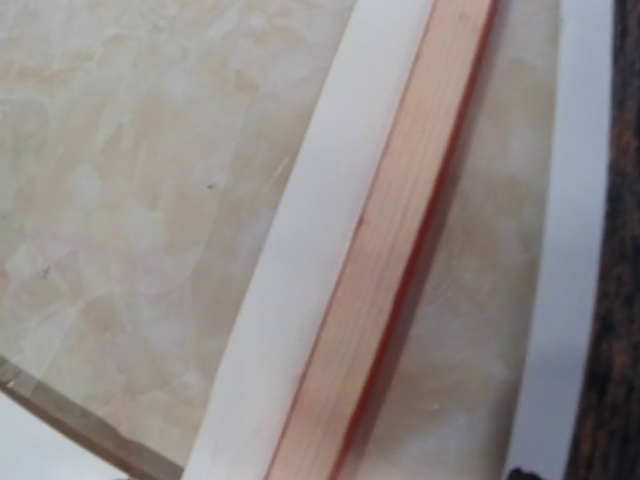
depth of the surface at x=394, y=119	14.8 centimetres
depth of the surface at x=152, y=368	16.4 centimetres
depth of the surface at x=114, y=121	18.7 centimetres
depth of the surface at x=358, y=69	15.9 centimetres
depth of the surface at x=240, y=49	17.6 centimetres
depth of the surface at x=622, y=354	12.2 centimetres
